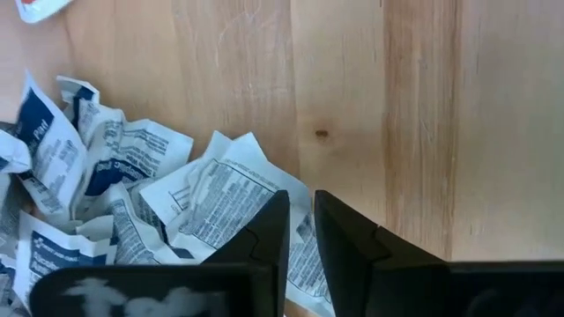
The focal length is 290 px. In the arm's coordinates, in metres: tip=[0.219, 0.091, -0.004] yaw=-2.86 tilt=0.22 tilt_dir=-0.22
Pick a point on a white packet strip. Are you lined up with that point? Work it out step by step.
White packet strip: pixel (137, 150)
Where the gripper would land: (309, 201)
Offset right in the picture ~ -0.068 m
Offset up in the picture ~ 0.018 m
Picture right, in the arm's axes = (cos(yaw), sin(yaw)) = (cos(-2.86), sin(-2.86)) = (-0.961, -0.278)
Picture up, in the arm's axes = (-sin(yaw), cos(yaw)) = (0.278, -0.961)
Move = offset right * picture right + offset up * picture up = -0.068 * (-0.961, -0.278) + 0.018 * (0.278, -0.961) = (0.070, 0.002) m
New position = tip + move = (0.219, 0.091) + (0.070, 0.002) = (0.289, 0.093) m
Length of the move = sqrt(0.070**2 + 0.002**2) = 0.070 m
Lined up (within 0.02 m)? 0.070 >= 0.02, so no
